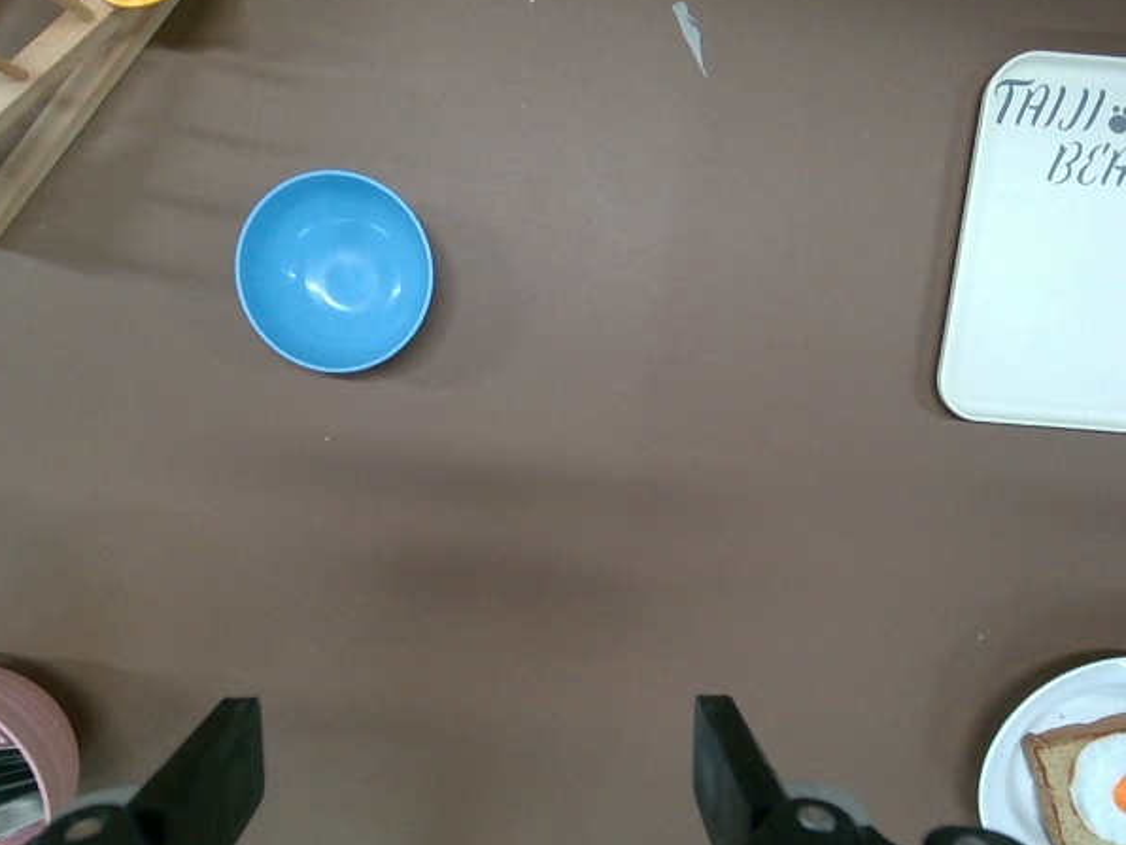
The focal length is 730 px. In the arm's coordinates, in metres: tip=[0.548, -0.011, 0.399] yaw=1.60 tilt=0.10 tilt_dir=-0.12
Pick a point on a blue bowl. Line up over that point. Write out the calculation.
Blue bowl: pixel (335, 259)
Going straight down, the gripper lands at: (522, 415)
Offset right in the picture ≈ -0.132 m
Offset up in the picture ≈ 0.119 m
Picture right, in the arm's axes = (cos(yaw), sin(yaw)) = (cos(1.60), sin(1.60)) = (-0.029, 1.000)
Picture up, in the arm's axes = (-sin(yaw), cos(yaw)) = (-1.000, -0.029)
Move = offset right × picture right + offset up × picture up = -0.132 × (-0.029, 1.000) + 0.119 × (-1.000, -0.029) = (-0.115, -0.135) m
Goal = tip + move = (0.548, -0.011) + (-0.115, -0.135) = (0.433, -0.146) m
Length of the move = √((-0.115)² + (-0.135)²) = 0.177 m
Lined up to begin with (within 0.02 m)? 0.177 ≥ 0.02, so no
